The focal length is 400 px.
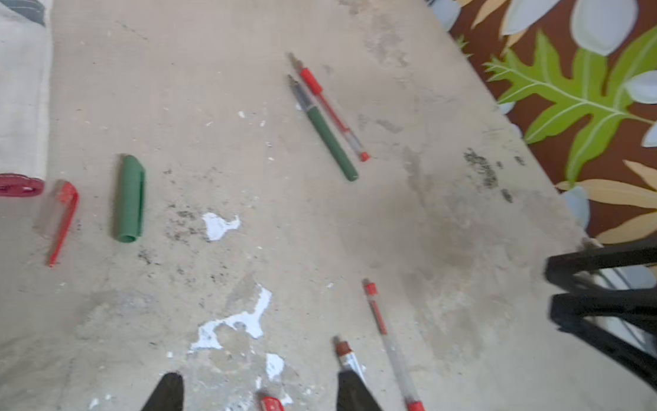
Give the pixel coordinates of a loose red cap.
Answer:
[61,216]

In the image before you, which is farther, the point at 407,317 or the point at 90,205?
the point at 407,317

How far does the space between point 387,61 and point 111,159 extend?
400 mm

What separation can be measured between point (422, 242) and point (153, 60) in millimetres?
300

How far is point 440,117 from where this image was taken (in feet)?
1.822

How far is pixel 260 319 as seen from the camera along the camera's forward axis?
279mm

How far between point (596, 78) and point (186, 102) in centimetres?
62.0

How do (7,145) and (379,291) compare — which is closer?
(7,145)

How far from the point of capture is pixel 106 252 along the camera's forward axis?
23.3 cm

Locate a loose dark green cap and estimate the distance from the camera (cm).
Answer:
[129,198], 24.5 cm

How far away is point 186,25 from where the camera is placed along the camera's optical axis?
14.12 inches

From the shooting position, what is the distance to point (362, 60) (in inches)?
20.20

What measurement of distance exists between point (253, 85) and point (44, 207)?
8.57 inches

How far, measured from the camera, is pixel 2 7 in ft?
0.771

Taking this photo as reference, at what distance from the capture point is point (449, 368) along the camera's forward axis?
1.199 ft

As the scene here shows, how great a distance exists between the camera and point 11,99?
0.721 feet

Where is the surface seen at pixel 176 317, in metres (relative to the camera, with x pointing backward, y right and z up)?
(-0.244, -0.097, -0.066)

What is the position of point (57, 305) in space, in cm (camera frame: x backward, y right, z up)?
(-20.6, -15.3, -5.3)

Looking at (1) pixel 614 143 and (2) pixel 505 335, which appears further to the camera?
(1) pixel 614 143
